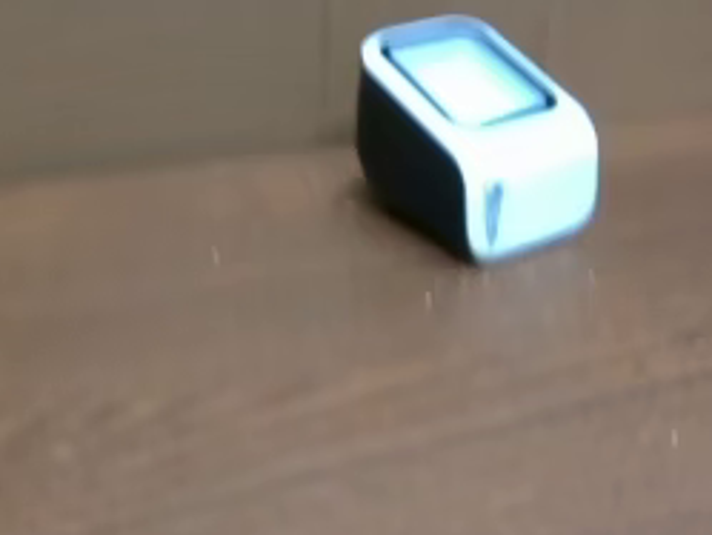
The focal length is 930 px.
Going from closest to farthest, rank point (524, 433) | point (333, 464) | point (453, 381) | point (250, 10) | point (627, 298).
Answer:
1. point (333, 464)
2. point (524, 433)
3. point (453, 381)
4. point (627, 298)
5. point (250, 10)

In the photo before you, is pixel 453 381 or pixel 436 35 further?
pixel 436 35

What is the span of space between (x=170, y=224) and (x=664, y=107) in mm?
368

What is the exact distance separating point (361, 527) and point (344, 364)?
10.0 centimetres

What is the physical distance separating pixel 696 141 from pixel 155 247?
0.359 m

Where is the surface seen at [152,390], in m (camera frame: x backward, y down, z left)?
(-0.390, 0.053, 0.088)

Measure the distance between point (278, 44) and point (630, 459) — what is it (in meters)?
0.349

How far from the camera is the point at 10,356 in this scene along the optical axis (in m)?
0.408

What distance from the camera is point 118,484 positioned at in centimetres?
33.6

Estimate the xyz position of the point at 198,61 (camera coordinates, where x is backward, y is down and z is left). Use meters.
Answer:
(-0.586, -0.128, 0.100)

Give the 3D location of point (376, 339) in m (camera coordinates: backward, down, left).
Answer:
(-0.430, 0.033, -0.007)

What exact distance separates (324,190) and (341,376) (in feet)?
0.631

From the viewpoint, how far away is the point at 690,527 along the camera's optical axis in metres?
0.333

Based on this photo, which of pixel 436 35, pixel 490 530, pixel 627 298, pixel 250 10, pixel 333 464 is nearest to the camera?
pixel 490 530

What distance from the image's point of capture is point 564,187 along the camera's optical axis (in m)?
0.501

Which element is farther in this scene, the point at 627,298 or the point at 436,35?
the point at 436,35

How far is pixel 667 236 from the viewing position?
525 millimetres

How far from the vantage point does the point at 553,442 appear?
0.370 m

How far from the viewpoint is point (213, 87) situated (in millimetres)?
597

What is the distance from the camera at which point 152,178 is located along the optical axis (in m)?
0.583

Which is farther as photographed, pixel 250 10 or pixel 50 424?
pixel 250 10

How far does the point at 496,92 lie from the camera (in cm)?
50.5

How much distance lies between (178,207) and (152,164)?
0.239 feet
